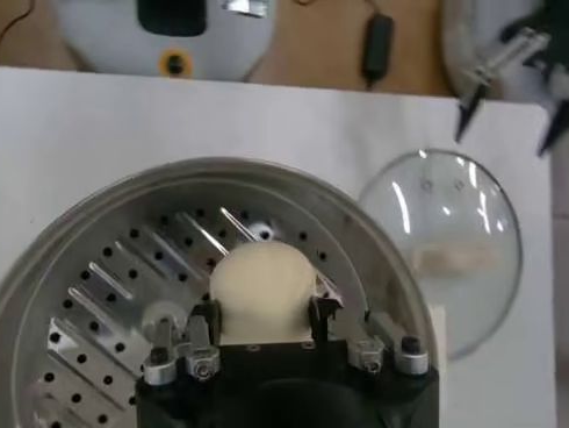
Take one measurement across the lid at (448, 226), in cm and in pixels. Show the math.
Physical span ~ 26.1 cm
Edges: (406, 154), (502, 319)
Apparent span = sqrt((502 - 406)**2 + (319 - 154)**2) = 191 px
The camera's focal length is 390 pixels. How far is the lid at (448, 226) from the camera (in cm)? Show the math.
Distance = focal length * physical span / apparent span = 390 * 26.1 / 191 = 53.3 cm
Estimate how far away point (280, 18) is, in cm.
126.5
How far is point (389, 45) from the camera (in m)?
1.334
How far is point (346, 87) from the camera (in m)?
1.329
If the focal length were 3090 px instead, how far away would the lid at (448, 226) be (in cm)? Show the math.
Distance = focal length * physical span / apparent span = 3090 * 26.1 / 191 = 422.2 cm
